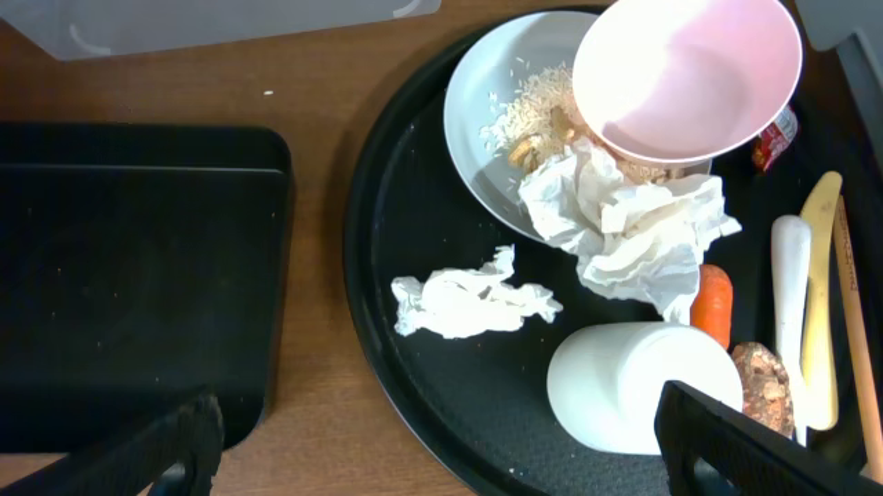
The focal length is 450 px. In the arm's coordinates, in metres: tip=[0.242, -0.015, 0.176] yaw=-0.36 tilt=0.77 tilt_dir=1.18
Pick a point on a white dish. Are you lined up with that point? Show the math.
White dish: at (538, 39)
Spot straight below the gripper: (431, 399)
Gap right in the picture ≈ 0.076 m
Gap up in the picture ≈ 0.257 m
Picture right, in the arm's axes = (cos(yaw), sin(yaw)) = (cos(-0.36), sin(-0.36)) = (0.936, -0.352)
Picture up, in the arm's axes = (-sin(yaw), cos(yaw)) = (0.352, 0.936)
Move = gap right × picture right + gap up × picture up = 0.076 × (0.936, -0.352) + 0.257 × (0.352, 0.936) = (0.162, 0.214) m
Goal = tip + move = (0.242, -0.015) + (0.162, 0.214) = (0.404, 0.199) m
Distance to move = √(0.162² + 0.214²) = 0.268 m
Lined up (within 0.02 m)? 0.268 ≥ 0.02, so no
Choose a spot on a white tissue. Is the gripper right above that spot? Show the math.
White tissue: at (639, 229)
Spot straight below the gripper: (431, 399)
Gap right in the picture ≈ 0.113 m
Gap up in the picture ≈ 0.091 m
Picture right, in the arm's axes = (cos(yaw), sin(yaw)) = (cos(-0.36), sin(-0.36)) = (0.936, -0.352)
Picture up, in the arm's axes = (-sin(yaw), cos(yaw)) = (0.352, 0.936)
Move = gap right × picture right + gap up × picture up = 0.113 × (0.936, -0.352) + 0.091 × (0.352, 0.936) = (0.138, 0.045) m
Goal = tip + move = (0.242, -0.015) + (0.138, 0.045) = (0.380, 0.030) m
Distance to move = √(0.138² + 0.045²) = 0.145 m
Lined up (within 0.02 m)? 0.145 ≥ 0.02, so no
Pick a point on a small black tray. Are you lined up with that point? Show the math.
Small black tray: at (464, 385)
Spot straight below the gripper: (431, 399)
Gap right in the picture ≈ 0.020 m
Gap up in the picture ≈ 0.010 m
Picture right, in the arm's axes = (cos(yaw), sin(yaw)) = (cos(-0.36), sin(-0.36)) = (0.936, -0.352)
Picture up, in the arm's axes = (-sin(yaw), cos(yaw)) = (0.352, 0.936)
Move = gap right × picture right + gap up × picture up = 0.020 × (0.936, -0.352) + 0.010 × (0.352, 0.936) = (0.022, 0.002) m
Goal = tip + move = (0.242, -0.015) + (0.022, 0.002) = (0.264, -0.013) m
Distance to move = √(0.022² + 0.002²) = 0.022 m
Lined up (within 0.02 m)? 0.022 ≥ 0.02, so no
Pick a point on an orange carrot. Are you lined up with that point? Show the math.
Orange carrot: at (712, 305)
Spot straight below the gripper: (431, 399)
Gap right in the picture ≈ 0.165 m
Gap up in the picture ≈ 0.055 m
Picture right, in the arm's axes = (cos(yaw), sin(yaw)) = (cos(-0.36), sin(-0.36)) = (0.936, -0.352)
Picture up, in the arm's axes = (-sin(yaw), cos(yaw)) = (0.352, 0.936)
Move = gap right × picture right + gap up × picture up = 0.165 × (0.936, -0.352) + 0.055 × (0.352, 0.936) = (0.174, -0.007) m
Goal = tip + move = (0.242, -0.015) + (0.174, -0.007) = (0.416, -0.022) m
Distance to move = √(0.174² + (-0.007)²) = 0.174 m
Lined up (within 0.02 m)? 0.174 ≥ 0.02, so no
